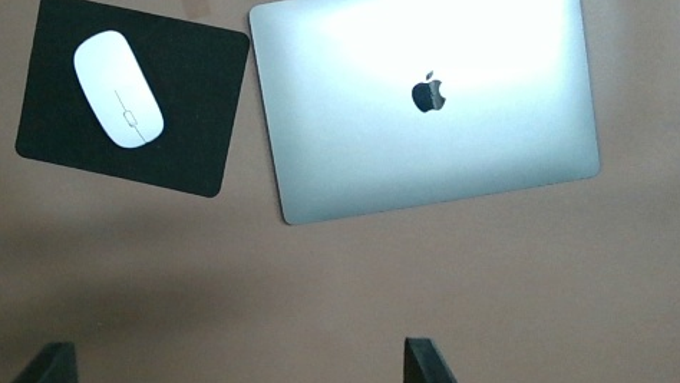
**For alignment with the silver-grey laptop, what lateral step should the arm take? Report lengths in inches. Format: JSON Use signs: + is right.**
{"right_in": 5.9}

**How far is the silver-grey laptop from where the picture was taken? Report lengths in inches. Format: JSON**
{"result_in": 20.5}

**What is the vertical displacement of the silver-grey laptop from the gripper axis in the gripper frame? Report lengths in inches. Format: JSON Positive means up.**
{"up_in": 3.2}

